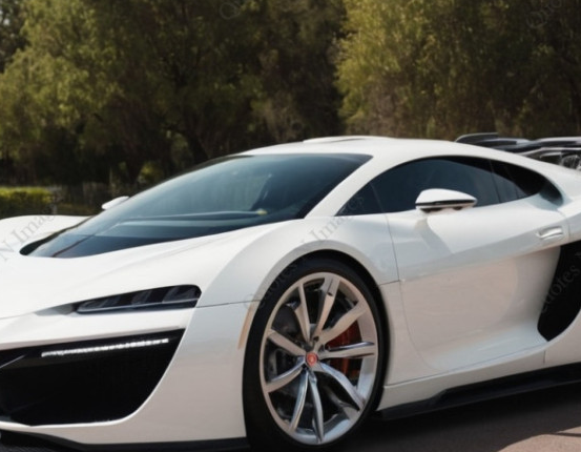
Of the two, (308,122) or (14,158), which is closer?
(308,122)

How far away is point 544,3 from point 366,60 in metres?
5.17

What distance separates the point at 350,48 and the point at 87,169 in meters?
27.9

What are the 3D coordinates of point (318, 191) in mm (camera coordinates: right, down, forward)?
(131, -157, 5268)

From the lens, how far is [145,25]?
44029 mm

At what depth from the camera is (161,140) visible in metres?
47.3

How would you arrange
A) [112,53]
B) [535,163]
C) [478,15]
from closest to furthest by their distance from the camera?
[535,163] < [478,15] < [112,53]

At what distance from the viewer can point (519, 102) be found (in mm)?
31564

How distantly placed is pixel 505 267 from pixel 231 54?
134ft

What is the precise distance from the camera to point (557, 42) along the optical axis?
31037mm

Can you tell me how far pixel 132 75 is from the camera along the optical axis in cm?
4360

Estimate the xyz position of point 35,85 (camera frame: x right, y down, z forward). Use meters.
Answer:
(-10.73, -5.89, 48.33)

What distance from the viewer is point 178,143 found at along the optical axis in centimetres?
6261

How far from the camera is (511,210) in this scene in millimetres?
5841

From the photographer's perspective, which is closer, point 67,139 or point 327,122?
point 327,122

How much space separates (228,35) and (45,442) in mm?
41644

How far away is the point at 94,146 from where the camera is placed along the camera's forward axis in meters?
48.4

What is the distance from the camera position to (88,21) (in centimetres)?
4328

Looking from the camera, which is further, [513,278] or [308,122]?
[308,122]

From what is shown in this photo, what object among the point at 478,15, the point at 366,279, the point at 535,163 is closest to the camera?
the point at 366,279

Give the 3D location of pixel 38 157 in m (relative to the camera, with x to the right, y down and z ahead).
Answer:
(-12.77, -3.48, 58.10)

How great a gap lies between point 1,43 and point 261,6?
32.7m

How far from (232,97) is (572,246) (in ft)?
129
